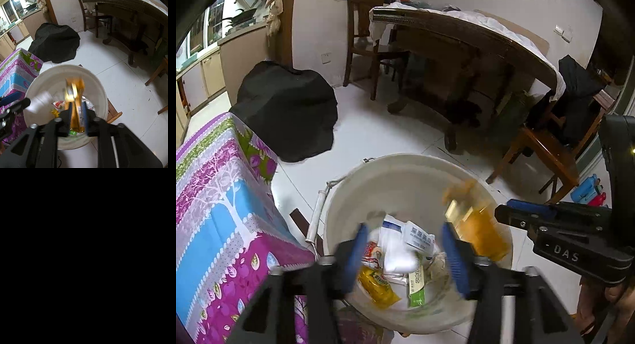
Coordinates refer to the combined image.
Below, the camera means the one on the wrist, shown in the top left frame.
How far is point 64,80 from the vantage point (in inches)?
11.90

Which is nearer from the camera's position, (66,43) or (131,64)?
(131,64)

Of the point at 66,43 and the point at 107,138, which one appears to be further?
the point at 66,43

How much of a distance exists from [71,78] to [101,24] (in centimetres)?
190.9

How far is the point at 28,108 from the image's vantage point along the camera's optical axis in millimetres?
191

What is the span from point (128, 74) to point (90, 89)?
27.32 inches

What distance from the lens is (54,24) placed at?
1010 millimetres

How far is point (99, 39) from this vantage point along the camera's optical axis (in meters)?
1.151

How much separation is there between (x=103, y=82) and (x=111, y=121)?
0.444m

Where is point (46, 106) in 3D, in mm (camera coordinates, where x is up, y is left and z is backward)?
(-96, 158, -295)

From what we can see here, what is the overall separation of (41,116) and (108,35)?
3.731 ft

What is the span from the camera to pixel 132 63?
0.803 meters

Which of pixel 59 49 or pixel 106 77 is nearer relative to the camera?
pixel 106 77

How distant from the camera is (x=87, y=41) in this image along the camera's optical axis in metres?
1.151

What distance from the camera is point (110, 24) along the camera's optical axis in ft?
3.590

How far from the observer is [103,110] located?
0.587 feet

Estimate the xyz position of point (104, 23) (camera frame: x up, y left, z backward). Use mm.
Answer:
(1469, -536, -1474)
